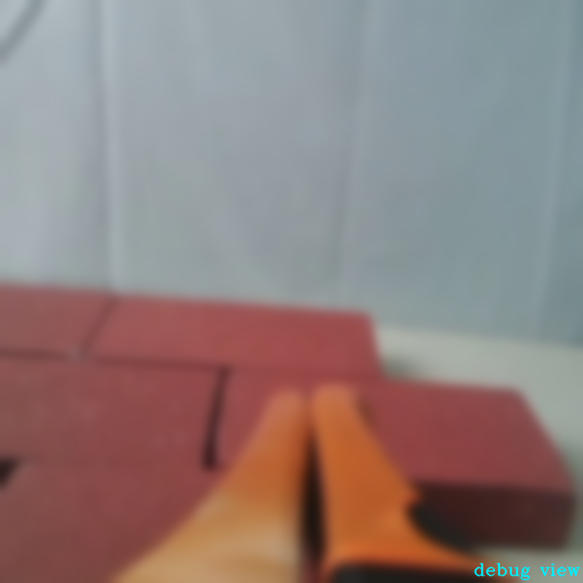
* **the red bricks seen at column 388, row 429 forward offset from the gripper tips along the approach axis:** 0.285 m.
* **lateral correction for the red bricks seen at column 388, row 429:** Right.
